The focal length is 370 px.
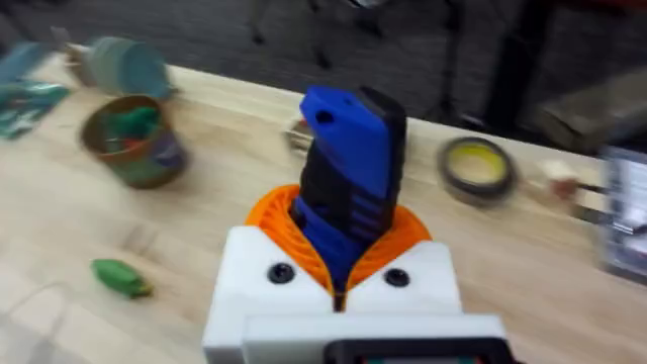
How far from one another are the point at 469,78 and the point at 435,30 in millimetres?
518

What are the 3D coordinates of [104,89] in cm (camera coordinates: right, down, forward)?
(-43.3, -16.9, 71.7)

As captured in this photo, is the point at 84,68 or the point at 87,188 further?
the point at 84,68

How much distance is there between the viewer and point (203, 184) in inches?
24.18

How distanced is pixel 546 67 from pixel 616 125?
58.5 centimetres

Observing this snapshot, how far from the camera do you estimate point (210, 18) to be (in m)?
2.790

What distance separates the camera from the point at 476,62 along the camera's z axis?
7.063 ft

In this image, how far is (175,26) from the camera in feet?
9.087

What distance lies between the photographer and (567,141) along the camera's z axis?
166.0 cm

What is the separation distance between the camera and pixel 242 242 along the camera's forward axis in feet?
0.506

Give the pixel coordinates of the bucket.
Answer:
[133,142]

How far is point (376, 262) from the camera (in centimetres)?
15.3

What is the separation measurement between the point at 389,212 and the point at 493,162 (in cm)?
46.4

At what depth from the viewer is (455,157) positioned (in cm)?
58.4

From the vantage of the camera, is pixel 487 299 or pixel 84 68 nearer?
pixel 487 299

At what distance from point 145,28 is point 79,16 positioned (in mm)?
688

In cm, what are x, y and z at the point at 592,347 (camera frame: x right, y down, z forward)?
(29.4, 19.0, 41.0)

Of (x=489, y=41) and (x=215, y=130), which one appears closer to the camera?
(x=215, y=130)
